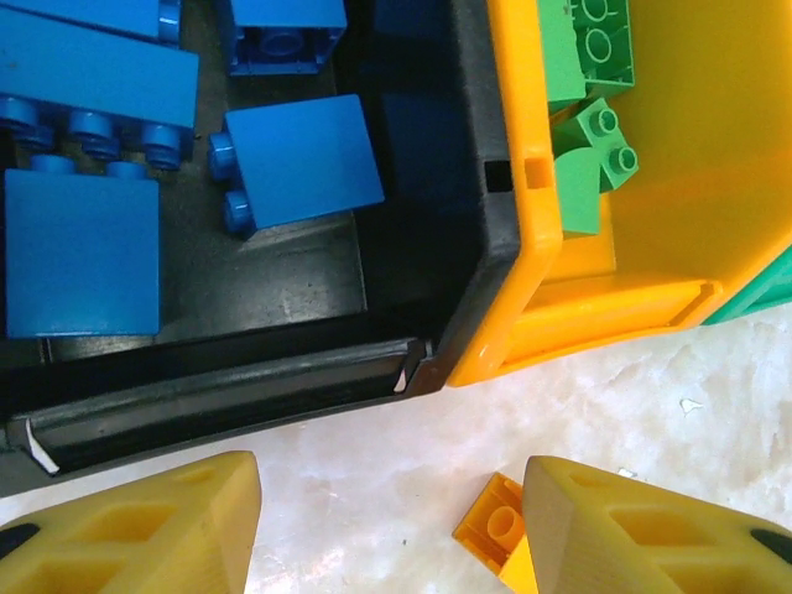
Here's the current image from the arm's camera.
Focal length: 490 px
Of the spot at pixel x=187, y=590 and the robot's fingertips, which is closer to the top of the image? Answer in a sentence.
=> The robot's fingertips are closer to the top edge than the spot at pixel x=187, y=590.
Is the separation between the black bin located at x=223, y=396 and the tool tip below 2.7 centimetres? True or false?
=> false
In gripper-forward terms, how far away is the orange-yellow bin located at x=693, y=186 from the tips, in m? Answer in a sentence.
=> The approach-axis offset between the TCP and the orange-yellow bin located at x=693, y=186 is 0.116 metres.
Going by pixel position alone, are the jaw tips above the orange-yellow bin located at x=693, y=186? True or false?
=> False.
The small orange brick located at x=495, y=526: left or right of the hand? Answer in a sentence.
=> Relative to the gripper, the small orange brick located at x=495, y=526 is on the right.
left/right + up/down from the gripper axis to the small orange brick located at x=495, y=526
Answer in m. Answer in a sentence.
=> The in-plane displacement from the gripper axis to the small orange brick located at x=495, y=526 amounts to 0.039 metres right and 0.083 metres down.
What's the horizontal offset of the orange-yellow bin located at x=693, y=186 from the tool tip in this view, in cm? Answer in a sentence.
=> Taken left-right from the claw, the orange-yellow bin located at x=693, y=186 is located 11.5 centimetres right.
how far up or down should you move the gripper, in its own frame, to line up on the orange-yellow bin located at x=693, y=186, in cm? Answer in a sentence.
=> The TCP, moving up or down in the gripper's frame to center on the orange-yellow bin located at x=693, y=186, needs to go 3.1 centimetres up.
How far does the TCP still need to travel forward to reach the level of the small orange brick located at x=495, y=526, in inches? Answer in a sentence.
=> The small orange brick located at x=495, y=526 lies ahead of the gripper tips, along the gripper axis, by 2.2 inches.
